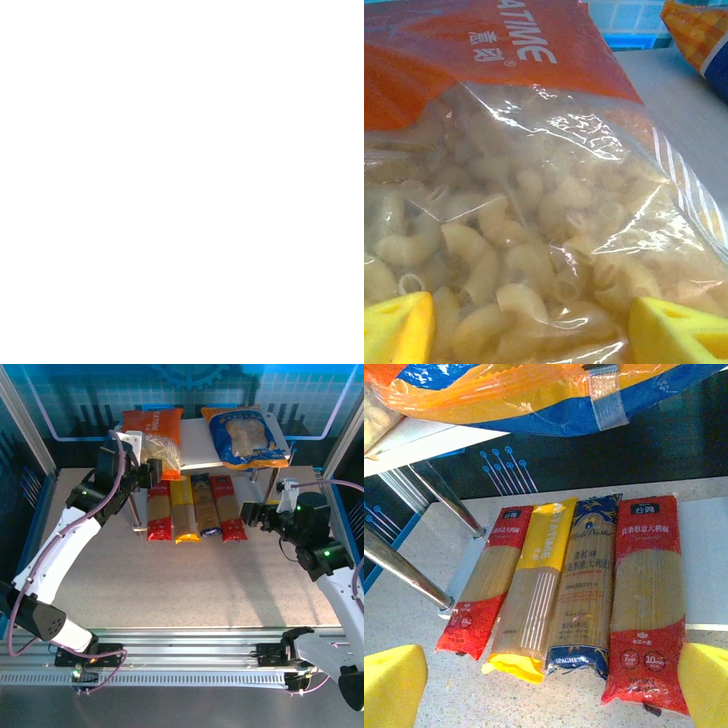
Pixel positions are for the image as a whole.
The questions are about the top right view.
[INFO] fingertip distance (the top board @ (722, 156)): 17 cm
